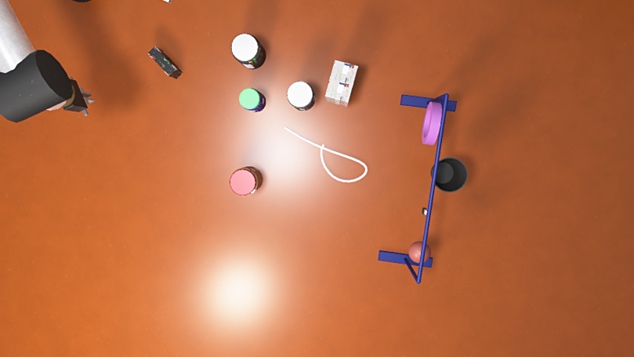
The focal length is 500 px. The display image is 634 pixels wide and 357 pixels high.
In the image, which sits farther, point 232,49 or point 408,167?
point 408,167

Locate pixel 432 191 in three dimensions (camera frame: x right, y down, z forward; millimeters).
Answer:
(283, 31, 1232)

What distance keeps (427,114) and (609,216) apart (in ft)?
2.116

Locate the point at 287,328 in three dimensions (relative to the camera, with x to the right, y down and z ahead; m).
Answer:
(-0.092, 0.462, 1.538)

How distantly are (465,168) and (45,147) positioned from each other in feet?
4.056

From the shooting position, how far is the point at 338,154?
1.490m

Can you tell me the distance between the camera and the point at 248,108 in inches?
54.07

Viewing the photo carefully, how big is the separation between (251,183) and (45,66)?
60.1 centimetres

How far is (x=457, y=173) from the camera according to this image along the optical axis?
132.0 cm

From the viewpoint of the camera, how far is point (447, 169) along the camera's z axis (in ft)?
4.415

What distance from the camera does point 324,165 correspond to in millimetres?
1491

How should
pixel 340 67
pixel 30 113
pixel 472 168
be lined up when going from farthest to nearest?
pixel 472 168, pixel 340 67, pixel 30 113

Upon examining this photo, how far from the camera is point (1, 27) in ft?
3.008

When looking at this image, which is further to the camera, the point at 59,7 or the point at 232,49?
the point at 59,7

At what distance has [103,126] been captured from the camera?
151.7 cm

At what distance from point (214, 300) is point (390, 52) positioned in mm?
918

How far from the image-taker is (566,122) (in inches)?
57.49

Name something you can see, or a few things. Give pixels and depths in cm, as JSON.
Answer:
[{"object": "jar", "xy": [248, 51], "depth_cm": 134.8}, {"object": "cup", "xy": [451, 174], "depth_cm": 134.6}, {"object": "box", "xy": [341, 83], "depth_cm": 131.6}]
